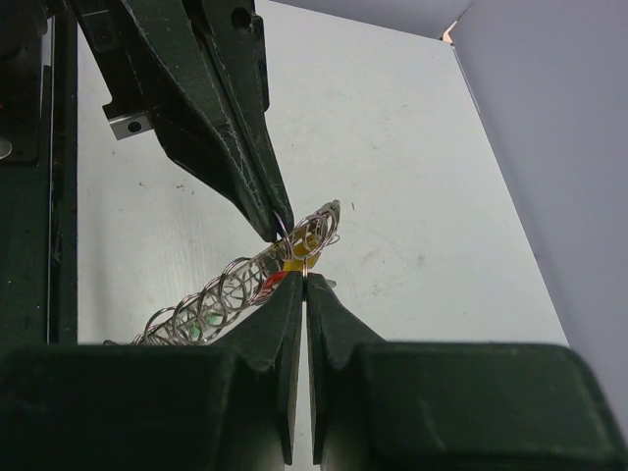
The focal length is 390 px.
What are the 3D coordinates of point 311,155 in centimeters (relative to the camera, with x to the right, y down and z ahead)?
(-0.1, -11.5, 56.4)

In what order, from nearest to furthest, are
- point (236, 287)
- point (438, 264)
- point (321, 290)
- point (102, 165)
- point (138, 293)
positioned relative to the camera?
1. point (321, 290)
2. point (236, 287)
3. point (138, 293)
4. point (102, 165)
5. point (438, 264)

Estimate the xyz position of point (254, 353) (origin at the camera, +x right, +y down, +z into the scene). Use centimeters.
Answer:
(-1.1, 2.3, 7.6)

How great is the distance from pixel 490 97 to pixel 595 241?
34.9 cm

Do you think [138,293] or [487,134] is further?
[487,134]

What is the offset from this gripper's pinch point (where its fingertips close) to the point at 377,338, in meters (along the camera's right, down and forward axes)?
(0.017, 0.004, -0.063)

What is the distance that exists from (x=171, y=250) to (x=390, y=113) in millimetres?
444

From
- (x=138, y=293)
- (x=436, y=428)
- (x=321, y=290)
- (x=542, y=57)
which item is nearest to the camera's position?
(x=436, y=428)

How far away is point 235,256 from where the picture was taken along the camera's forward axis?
1.500 feet

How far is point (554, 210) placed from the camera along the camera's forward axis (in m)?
0.67

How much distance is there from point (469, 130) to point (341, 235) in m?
0.40

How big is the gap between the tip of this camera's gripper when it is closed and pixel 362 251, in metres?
0.39

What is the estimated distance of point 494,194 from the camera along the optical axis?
0.70m

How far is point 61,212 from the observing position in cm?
39.9

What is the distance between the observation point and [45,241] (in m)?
0.38

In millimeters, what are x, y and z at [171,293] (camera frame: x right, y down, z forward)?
(-150, 64, 412)

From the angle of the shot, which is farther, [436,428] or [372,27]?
[372,27]

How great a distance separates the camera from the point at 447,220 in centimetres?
63.0

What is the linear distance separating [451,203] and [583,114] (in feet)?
0.83

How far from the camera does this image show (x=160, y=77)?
0.527ft

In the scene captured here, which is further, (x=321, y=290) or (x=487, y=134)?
(x=487, y=134)

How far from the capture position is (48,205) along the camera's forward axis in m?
0.40

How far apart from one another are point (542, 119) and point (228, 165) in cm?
71.8

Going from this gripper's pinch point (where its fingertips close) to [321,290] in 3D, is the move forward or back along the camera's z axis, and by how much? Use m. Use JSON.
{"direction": "back", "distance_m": 0.026}

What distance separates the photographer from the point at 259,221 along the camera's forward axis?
0.15 metres

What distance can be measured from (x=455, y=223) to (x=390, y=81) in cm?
28.7

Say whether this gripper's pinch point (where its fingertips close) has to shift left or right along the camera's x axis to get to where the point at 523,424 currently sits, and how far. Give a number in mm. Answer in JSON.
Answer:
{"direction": "right", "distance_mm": 19}
